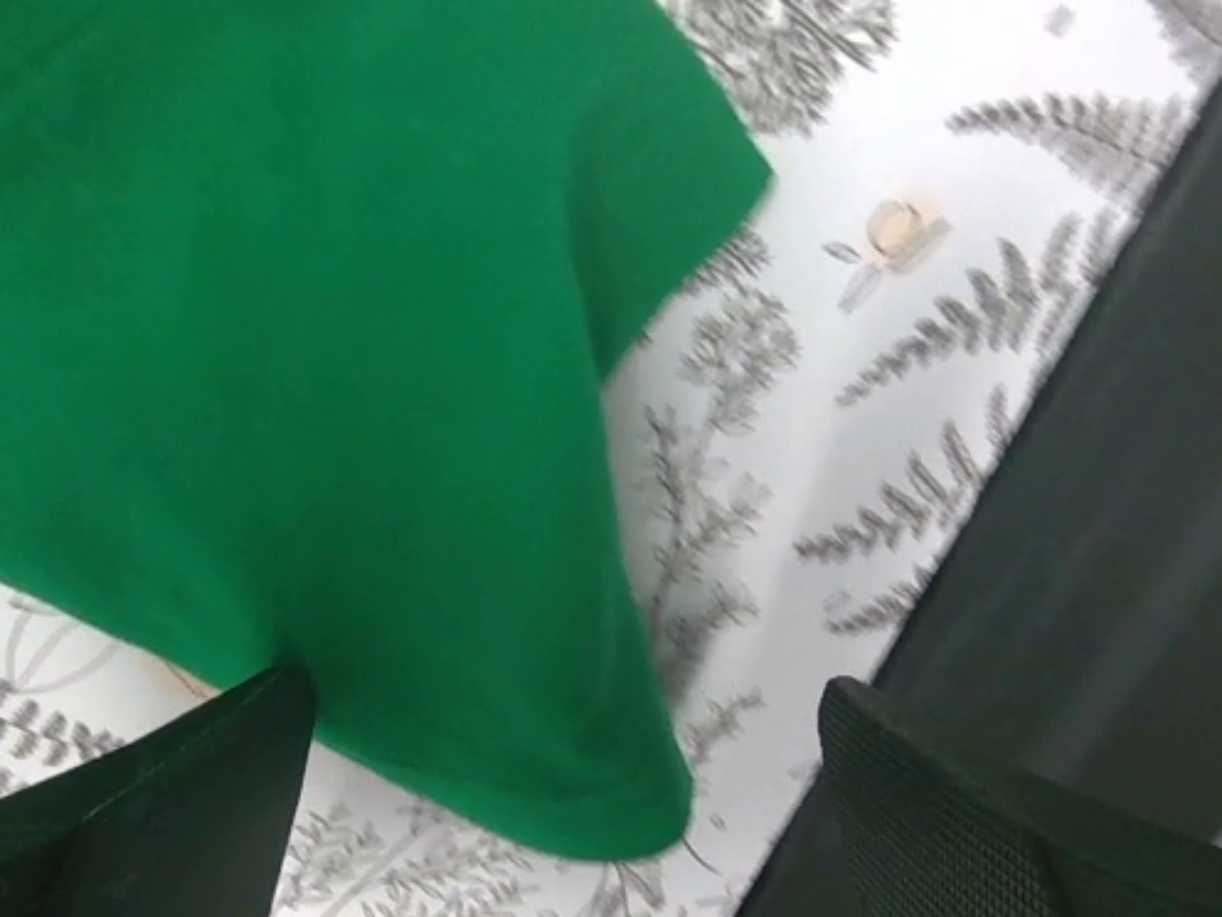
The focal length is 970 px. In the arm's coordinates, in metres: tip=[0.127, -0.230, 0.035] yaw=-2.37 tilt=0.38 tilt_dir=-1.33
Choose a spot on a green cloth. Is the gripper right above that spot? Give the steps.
Green cloth: at (222, 297)
Going straight down, the gripper lands at: (552, 676)
Offset right in the picture ≈ -0.040 m
Offset up in the picture ≈ 0.060 m
Picture right, in the arm's axes = (cos(yaw), sin(yaw)) = (cos(-2.37), sin(-2.37)) = (-0.717, -0.697)
Picture up, in the arm's axes = (-sin(yaw), cos(yaw)) = (0.697, -0.717)
Move = offset right × picture right + offset up × picture up = -0.040 × (-0.717, -0.697) + 0.060 × (0.697, -0.717) = (0.070, -0.015) m
Target = tip + move = (0.127, -0.230) + (0.070, -0.015) = (0.197, -0.245) m
Length of the move = √(0.070² + (-0.015)²) = 0.072 m
Lined up (within 0.02 m)? 0.072 ≥ 0.02, so no
